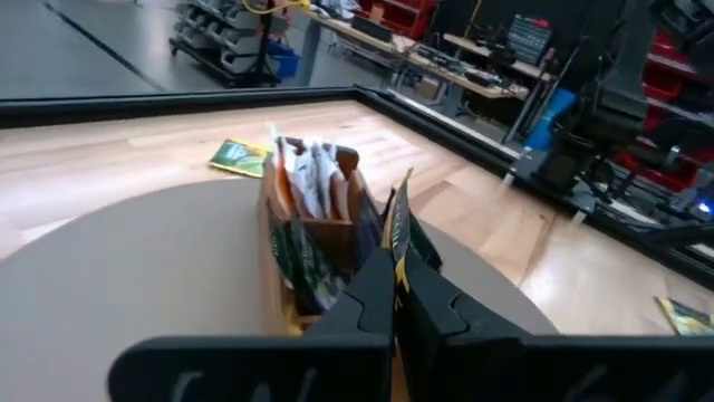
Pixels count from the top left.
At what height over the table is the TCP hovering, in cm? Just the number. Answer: 11.1
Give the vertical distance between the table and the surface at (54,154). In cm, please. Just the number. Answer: 0.0
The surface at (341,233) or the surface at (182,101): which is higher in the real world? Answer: surface at (341,233)
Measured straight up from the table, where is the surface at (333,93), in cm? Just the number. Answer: 1.7
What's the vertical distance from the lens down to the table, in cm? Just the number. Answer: 17.8
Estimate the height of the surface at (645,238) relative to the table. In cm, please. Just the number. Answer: 1.8
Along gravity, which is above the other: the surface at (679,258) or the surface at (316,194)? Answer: surface at (316,194)
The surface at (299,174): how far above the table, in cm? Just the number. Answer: 7.0
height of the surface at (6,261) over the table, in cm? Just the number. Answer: 0.0
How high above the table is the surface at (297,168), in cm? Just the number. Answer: 7.2
